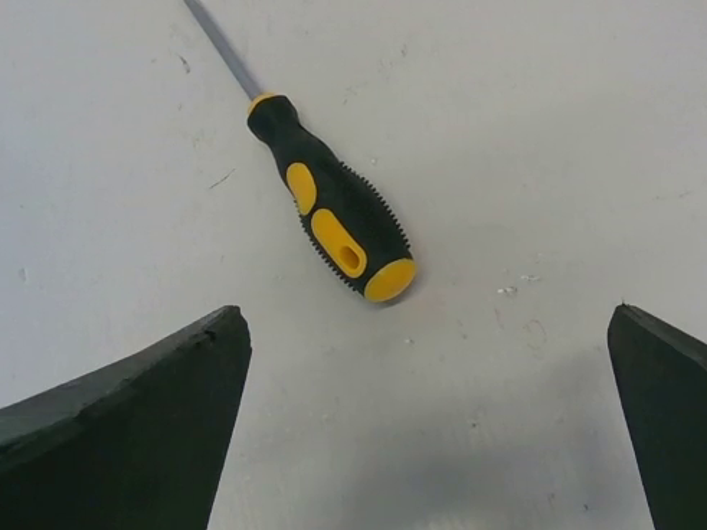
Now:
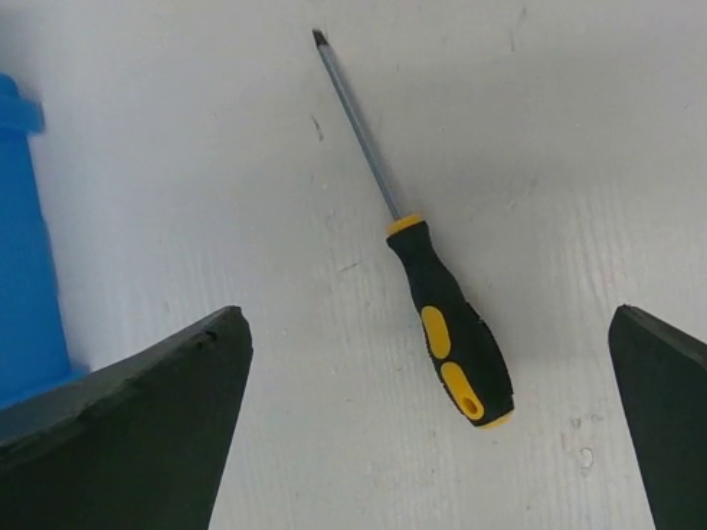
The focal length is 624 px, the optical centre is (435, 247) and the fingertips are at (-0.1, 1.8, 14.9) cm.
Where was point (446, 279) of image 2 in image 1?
[312, 142]
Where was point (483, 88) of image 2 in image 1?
out of view
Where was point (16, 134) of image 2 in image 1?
out of view
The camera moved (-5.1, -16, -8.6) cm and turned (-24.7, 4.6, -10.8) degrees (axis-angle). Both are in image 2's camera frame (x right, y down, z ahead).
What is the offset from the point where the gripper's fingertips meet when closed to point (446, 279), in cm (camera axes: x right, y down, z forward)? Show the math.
Same point in image 1: (312, 142)
Lens distortion: small
With the camera's turn undone = (312, 142) rotated by (24.7, -4.6, 10.8) degrees = (284, -217)
Parallax in y = -217 - 279 = -496 px
Pixels from centre = -217 - 247 = -464 px
Depth = (focal length * move down - pixels from centre * move ahead) / parallax = (624 * (-16) - (-464) * (-8.6)) / (-496) = (-9984 - 3990.4) / (-496) = -13974.4 / (-496) = 28.2 cm
Right of the camera = (x - centre x) * depth / focal length = (446 - 435) * 28.2 / 624 = 0.5 cm
Down from the camera = (y - centre y) * depth / focal length = (279 - 247) * 28.2 / 624 = 1.4 cm
From the fingertips = (right, down, depth) - fingertips = (0.5, 1.4, 28.2) - (-0.1, 1.8, 14.9) = (0.6, -0.4, 13.3) cm
Would the fingertips close on that exact spot? no
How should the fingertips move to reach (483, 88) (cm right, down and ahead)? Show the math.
Same point in image 1: out of view, so can't triangulate
Depth by eye: about 29.2 cm
Right of the camera = (x - centre x) * depth / focal length = (483 - 435) * 29.2 / 624 = 2.2 cm
Down from the camera = (y - centre y) * depth / focal length = (88 - 247) * 29.2 / 624 = -7.4 cm
From the fingertips = (right, down, depth) - fingertips = (2.2, -7.4, 29.2) - (-0.1, 1.8, 14.9) = (2.3, -9.2, 14.3) cm
Would the fingertips close on that exact spot? no
